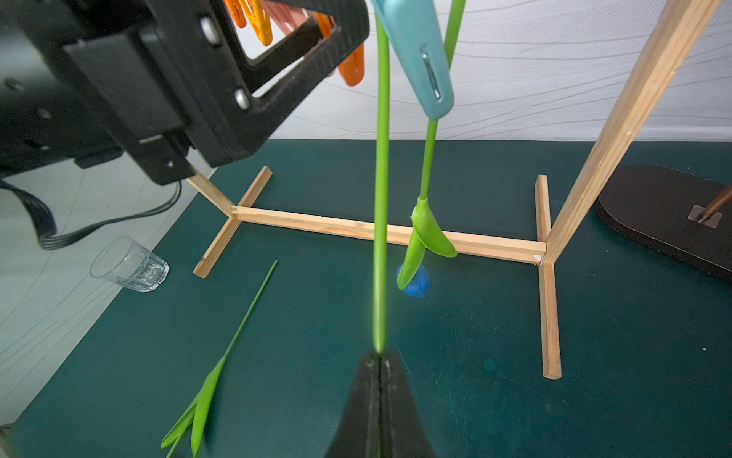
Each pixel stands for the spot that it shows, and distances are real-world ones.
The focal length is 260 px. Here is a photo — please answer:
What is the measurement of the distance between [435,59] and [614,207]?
42.1cm

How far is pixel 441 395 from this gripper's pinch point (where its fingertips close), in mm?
272

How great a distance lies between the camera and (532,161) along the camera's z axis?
0.47 m

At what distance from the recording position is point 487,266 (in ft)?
1.27

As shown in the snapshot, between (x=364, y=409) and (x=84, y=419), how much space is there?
636 mm

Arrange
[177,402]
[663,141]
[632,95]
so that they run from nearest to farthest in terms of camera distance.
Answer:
1. [632,95]
2. [177,402]
3. [663,141]

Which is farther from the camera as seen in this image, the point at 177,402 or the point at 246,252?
the point at 246,252

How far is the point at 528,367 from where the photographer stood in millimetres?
305

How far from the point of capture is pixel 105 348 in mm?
489

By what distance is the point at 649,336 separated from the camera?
29.1cm

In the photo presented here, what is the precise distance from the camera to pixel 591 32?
0.36 metres

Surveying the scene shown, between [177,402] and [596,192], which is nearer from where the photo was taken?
[596,192]

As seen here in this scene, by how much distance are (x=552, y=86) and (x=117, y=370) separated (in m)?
0.87

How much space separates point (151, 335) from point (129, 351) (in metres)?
0.04

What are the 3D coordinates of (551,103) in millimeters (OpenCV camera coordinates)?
(307, -192, 442)

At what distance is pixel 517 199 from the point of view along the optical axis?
1.438 feet

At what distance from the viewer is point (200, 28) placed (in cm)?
8.6

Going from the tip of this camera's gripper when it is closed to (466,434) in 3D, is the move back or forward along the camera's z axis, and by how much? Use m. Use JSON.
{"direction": "forward", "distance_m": 0.192}

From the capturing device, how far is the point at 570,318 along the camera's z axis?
0.32m

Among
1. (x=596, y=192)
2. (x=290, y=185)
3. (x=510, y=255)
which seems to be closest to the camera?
(x=596, y=192)

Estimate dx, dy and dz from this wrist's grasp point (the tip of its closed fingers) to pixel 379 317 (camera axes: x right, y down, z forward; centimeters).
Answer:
(-0.2, -1.8, 0.3)

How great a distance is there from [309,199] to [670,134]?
2.090ft

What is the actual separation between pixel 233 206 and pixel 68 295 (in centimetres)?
38.2

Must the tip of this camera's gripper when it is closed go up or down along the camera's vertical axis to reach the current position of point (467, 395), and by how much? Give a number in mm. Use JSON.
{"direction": "down", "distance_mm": 139}

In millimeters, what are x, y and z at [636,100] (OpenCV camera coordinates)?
(182, -79, 176)

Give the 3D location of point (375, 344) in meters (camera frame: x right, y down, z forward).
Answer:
(0.001, 0.041, 0.093)
